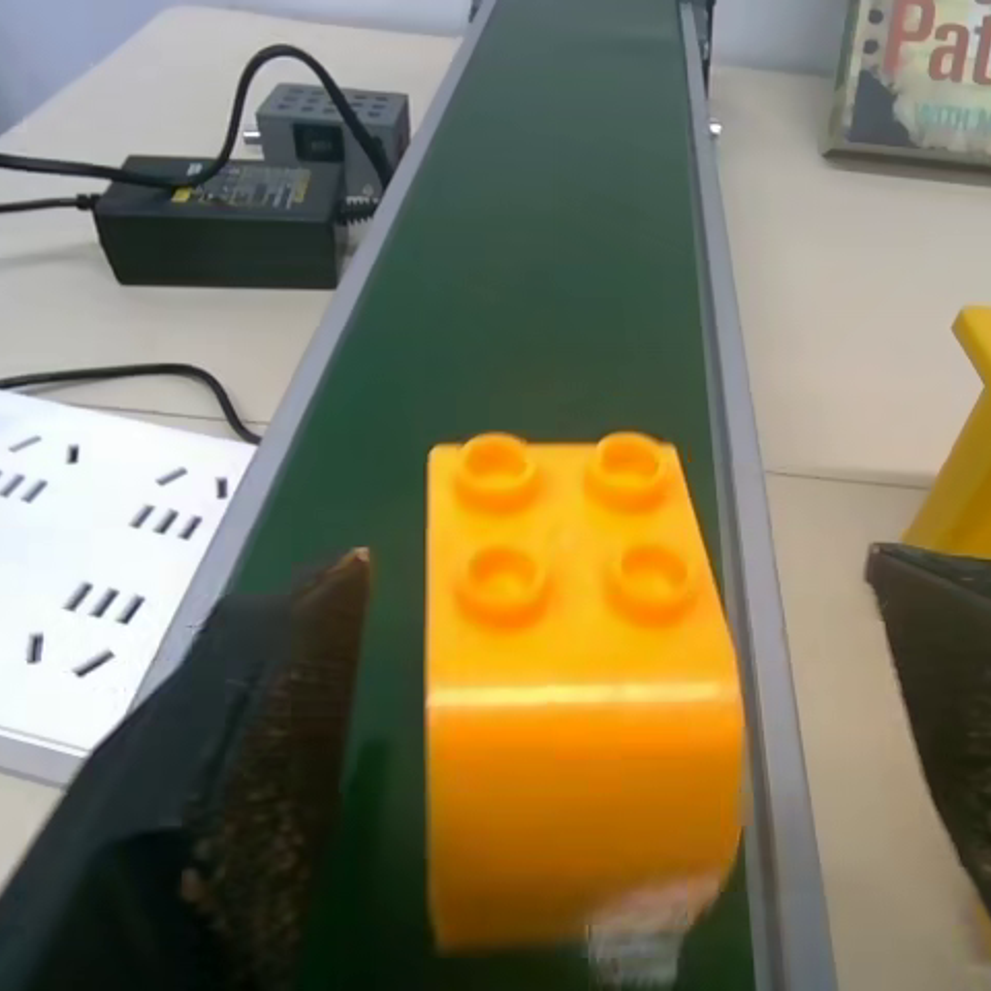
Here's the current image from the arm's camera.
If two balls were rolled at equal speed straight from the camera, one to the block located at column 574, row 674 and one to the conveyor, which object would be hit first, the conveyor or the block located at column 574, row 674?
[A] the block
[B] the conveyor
[A]
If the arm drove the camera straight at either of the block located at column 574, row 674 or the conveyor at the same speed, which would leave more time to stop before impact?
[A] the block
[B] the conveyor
[B]
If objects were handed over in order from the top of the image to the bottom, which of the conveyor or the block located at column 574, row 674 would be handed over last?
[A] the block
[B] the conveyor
[A]
